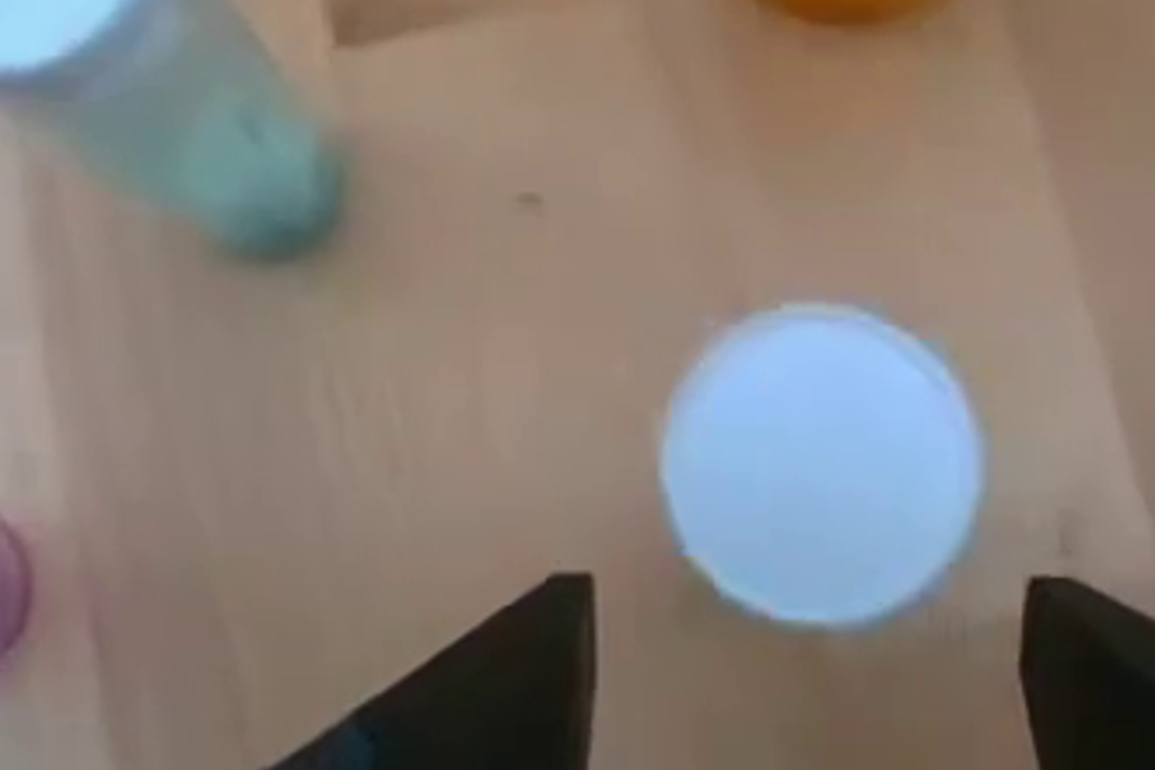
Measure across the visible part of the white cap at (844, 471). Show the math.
Real size ≈ 2.6 cm
Edges: (666, 427), (975, 504)
Size in pixels = √((975 - 666)² + (504 - 427)²) = 318 px
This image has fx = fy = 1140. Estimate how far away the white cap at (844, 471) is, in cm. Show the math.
Distance from the camera = focal length × real size / size in pixels = 1140 × 2.6 / 318 = 9.3 cm
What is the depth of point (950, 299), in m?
0.161
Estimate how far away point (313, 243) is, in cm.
16.1
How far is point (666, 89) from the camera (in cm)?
16.6
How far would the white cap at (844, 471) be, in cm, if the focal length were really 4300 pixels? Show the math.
Distance from the camera = focal length × real size / size in pixels = 4300 × 2.6 / 318 = 35.2 cm
